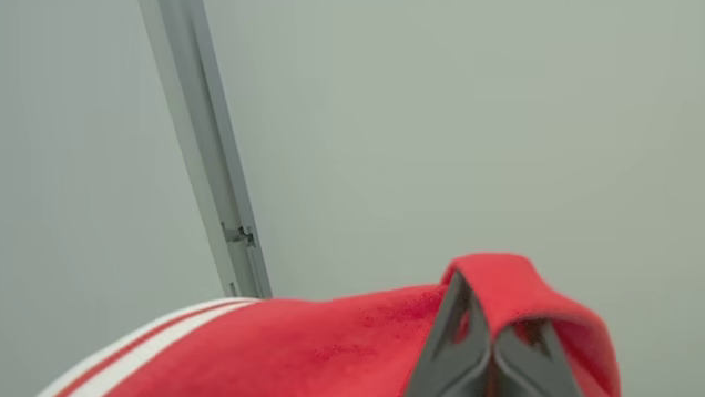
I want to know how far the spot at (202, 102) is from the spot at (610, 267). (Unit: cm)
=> 56.2
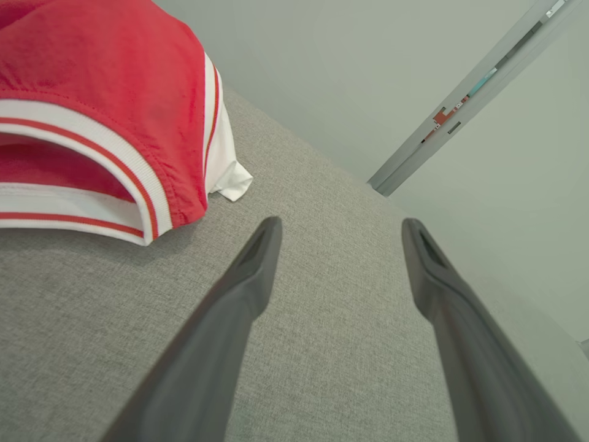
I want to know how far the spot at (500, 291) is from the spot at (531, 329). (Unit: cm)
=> 7.5
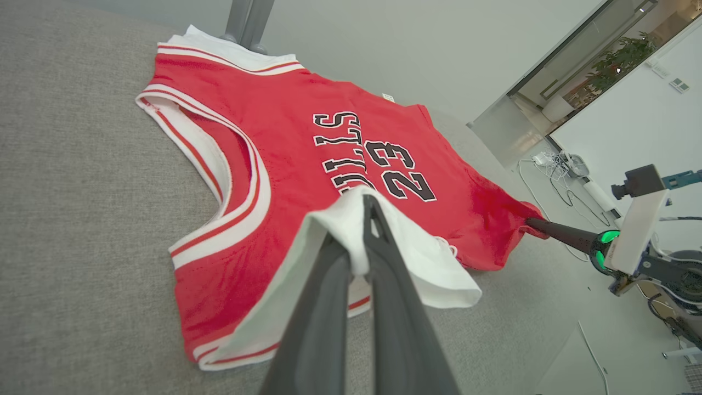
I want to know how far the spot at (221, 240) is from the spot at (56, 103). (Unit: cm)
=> 14.5
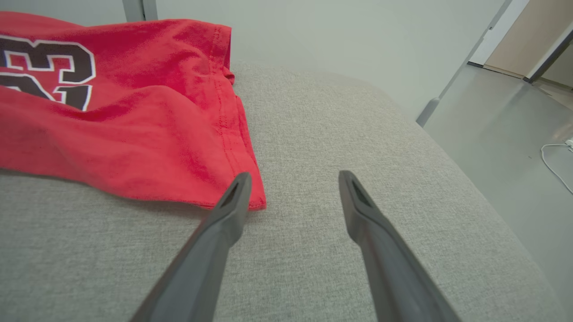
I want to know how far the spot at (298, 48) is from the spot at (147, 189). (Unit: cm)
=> 63.0
